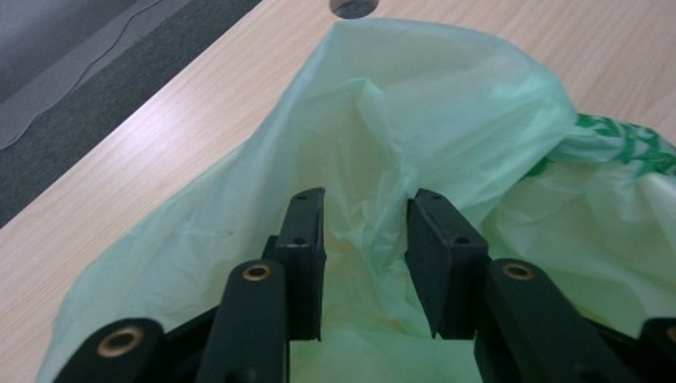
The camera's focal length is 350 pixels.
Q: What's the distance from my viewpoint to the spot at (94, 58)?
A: 130.1 cm
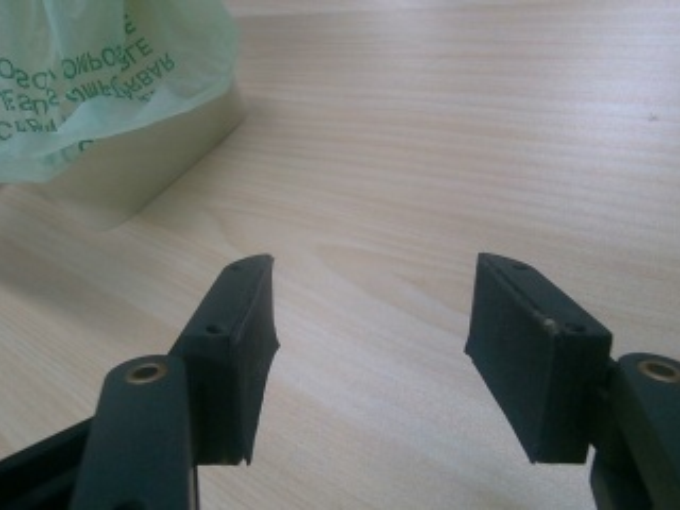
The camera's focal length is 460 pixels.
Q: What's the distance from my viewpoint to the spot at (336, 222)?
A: 22.9 cm
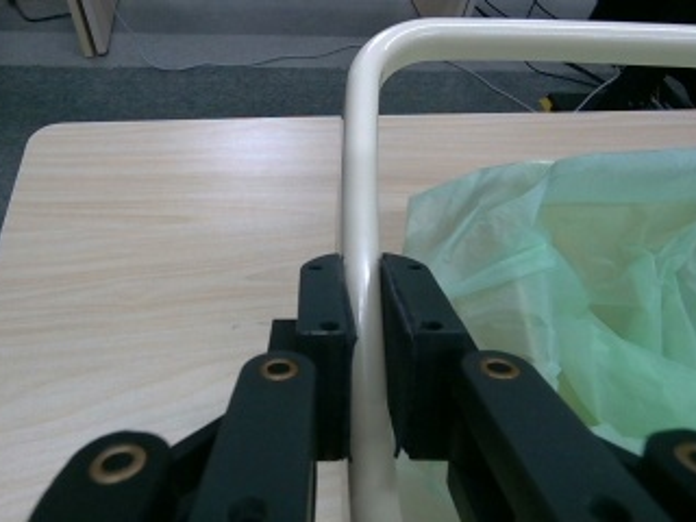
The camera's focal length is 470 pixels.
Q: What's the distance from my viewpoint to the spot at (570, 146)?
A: 45.4 cm
